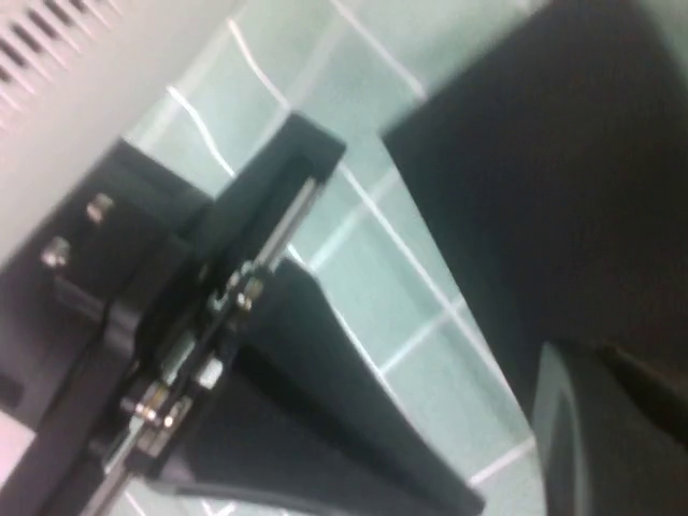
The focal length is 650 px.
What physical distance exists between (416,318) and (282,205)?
0.271 ft

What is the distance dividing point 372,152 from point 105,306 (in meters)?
0.135

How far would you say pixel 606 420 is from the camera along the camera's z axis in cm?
7.9

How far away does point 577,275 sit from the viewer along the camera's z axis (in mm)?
204

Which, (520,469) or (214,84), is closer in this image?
(520,469)

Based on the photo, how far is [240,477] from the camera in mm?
147

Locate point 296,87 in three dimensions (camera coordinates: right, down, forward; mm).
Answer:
(-18, -73, 258)

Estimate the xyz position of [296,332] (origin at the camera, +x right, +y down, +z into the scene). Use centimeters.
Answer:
(-1.1, 1.5, 16.0)

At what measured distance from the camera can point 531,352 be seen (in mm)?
213

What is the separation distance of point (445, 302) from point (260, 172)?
3.35 inches

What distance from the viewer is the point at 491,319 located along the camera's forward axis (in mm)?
220

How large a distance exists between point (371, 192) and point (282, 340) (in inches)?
3.90

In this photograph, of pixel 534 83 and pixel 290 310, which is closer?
pixel 290 310

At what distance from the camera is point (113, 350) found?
0.430ft

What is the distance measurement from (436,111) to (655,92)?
0.068 metres

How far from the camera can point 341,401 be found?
15.7cm

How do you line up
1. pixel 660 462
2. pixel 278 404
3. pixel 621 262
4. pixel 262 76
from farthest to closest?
1. pixel 262 76
2. pixel 621 262
3. pixel 278 404
4. pixel 660 462

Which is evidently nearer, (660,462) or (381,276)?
(660,462)

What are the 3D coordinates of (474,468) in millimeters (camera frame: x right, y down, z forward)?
(47, 69, 231)

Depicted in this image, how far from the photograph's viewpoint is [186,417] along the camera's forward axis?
14.6 cm

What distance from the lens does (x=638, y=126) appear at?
0.192 metres

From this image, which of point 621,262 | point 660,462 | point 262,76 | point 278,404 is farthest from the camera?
point 262,76

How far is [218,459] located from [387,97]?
0.474 ft
